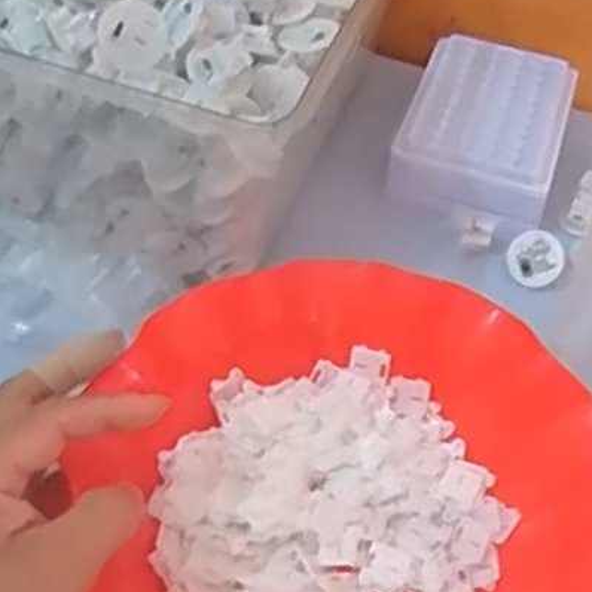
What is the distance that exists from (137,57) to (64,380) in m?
0.159

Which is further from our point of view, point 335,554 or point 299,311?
point 299,311

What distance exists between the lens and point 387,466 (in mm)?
453

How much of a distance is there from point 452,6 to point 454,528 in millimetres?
389

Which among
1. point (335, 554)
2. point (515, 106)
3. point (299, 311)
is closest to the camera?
point (335, 554)

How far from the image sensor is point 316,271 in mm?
466

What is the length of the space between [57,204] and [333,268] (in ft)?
0.534

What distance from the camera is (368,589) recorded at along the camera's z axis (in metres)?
0.419

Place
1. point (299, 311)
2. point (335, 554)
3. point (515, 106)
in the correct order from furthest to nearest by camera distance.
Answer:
point (515, 106)
point (299, 311)
point (335, 554)

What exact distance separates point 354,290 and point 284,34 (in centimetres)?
14.0

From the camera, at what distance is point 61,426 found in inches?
14.79

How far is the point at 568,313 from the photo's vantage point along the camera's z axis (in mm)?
522

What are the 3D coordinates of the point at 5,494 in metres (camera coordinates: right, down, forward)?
(-0.106, 0.073, 0.358)

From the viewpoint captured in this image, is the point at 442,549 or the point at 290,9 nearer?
the point at 442,549

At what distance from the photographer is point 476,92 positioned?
0.601 m

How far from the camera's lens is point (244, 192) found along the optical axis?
0.466 meters

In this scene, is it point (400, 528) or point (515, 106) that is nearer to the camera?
point (400, 528)

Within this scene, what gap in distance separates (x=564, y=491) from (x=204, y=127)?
23.3 centimetres

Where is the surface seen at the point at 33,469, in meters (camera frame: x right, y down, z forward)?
(-0.100, 0.066, 0.373)

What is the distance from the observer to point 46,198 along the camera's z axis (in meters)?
0.529

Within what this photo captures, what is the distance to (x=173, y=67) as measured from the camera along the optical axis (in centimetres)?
46.5

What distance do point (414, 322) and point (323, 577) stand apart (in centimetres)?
12.8

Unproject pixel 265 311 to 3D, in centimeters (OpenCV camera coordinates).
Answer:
(-1.5, 0.8, 47.4)
